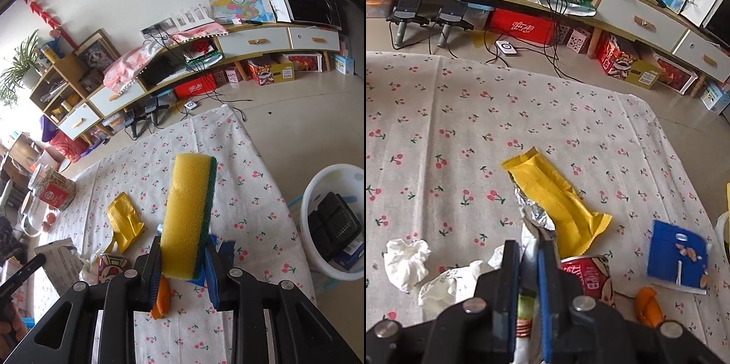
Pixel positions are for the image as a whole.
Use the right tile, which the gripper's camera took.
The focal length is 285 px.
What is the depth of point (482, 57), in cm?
97.6
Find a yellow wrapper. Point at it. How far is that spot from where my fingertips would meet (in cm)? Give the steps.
Where the fingertips would meet: at (527, 252), depth ≈ 13.1 cm
Yellow wrapper: at (553, 201), depth ≈ 27.6 cm
Ahead = object depth - fingertip depth = 27.6 - 13.1 = 14.5 cm
Right of the fingertips ≈ 2.5 cm
Down from the fingertips ≈ -1.2 cm
Straight-line distance = √(ahead² + right² + down²) = √(14.5² + 2.5² + (-1.2)²) = 14.8 cm
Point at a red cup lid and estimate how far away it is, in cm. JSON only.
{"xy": [588, 274], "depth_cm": 20.7}
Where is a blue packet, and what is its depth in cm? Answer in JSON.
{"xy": [675, 257], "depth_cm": 28.3}
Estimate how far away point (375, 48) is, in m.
0.833
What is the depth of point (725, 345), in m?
0.251
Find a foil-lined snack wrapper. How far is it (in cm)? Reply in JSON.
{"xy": [528, 331], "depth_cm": 10.2}
